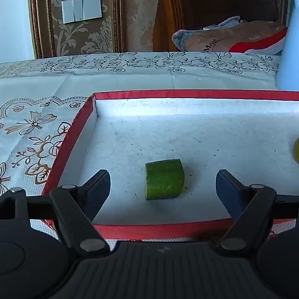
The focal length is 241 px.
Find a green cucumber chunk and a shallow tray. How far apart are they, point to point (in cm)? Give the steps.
Green cucumber chunk: at (164, 183), depth ~ 18.3 cm
Shallow tray: at (166, 230), depth ~ 14.6 cm
Offset in the image plane ~ 2.3 cm
Depth offset = 18.3 - 14.6 = 3.7 cm
Total distance = sqrt(offset in the image plane**2 + depth offset**2) = sqrt(2.3**2 + 3.7**2) = 4.4 cm
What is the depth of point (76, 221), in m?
0.070
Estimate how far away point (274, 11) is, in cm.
216.3
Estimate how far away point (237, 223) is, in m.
0.071
